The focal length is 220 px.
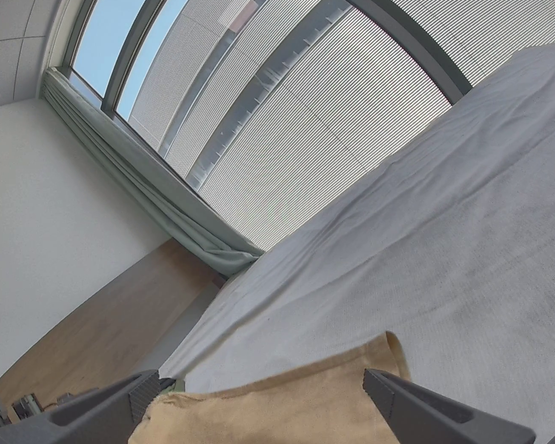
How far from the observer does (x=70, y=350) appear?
585mm

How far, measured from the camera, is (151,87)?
117.9cm

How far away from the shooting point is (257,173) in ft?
3.827

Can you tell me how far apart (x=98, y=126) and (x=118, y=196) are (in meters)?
0.515

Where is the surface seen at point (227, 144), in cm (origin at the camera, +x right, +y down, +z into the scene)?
(-26.3, -42.3, 116.4)

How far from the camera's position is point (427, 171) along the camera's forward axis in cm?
42.3

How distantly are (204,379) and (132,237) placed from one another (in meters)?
1.139

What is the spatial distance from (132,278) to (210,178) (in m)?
0.712

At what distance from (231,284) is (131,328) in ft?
1.869

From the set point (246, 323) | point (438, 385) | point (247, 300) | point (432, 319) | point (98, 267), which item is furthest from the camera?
point (98, 267)

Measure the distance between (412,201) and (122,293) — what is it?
4.017 ft

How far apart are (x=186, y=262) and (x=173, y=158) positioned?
0.652 metres

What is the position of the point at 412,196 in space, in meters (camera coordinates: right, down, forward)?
(0.251, -0.054, 0.384)

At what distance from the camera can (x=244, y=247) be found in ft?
4.132

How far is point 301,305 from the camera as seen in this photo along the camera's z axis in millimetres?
372

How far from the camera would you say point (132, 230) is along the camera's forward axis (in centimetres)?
123.5

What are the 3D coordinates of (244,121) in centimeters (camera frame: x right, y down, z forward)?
(-16.1, -52.1, 109.9)

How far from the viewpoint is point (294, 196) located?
3.779 ft

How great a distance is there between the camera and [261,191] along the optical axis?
1.194 metres

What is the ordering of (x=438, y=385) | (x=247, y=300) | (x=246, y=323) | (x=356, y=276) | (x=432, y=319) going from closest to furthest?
1. (x=438, y=385)
2. (x=432, y=319)
3. (x=356, y=276)
4. (x=246, y=323)
5. (x=247, y=300)

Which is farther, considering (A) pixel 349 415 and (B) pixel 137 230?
(B) pixel 137 230

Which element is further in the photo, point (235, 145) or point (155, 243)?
point (155, 243)

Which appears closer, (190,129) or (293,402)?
(293,402)
